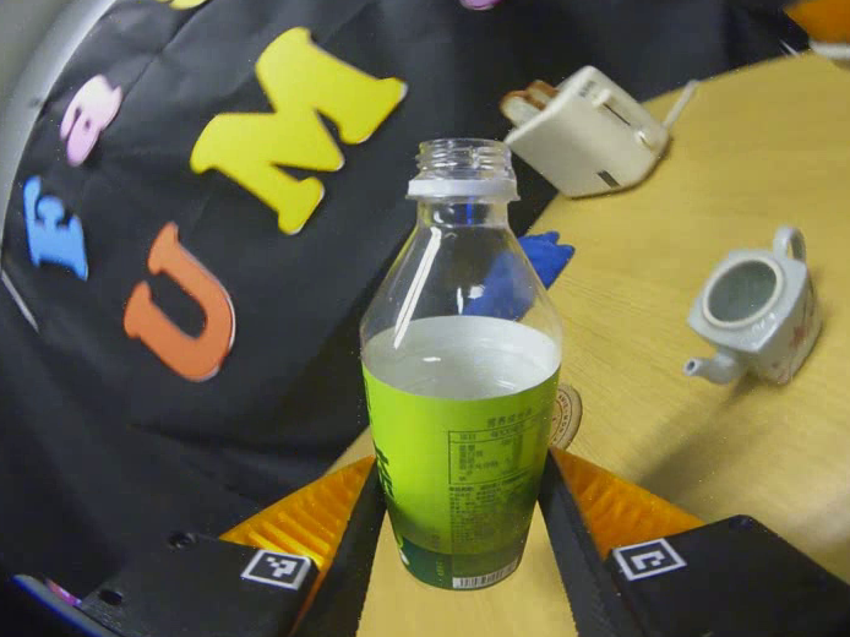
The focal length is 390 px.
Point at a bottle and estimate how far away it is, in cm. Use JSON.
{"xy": [462, 326], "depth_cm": 9.4}
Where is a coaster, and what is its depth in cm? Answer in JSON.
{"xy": [566, 406], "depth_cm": 31.0}
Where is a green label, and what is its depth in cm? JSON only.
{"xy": [462, 448], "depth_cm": 9.2}
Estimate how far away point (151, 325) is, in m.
0.616
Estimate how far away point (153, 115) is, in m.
0.505
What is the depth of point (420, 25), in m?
0.509
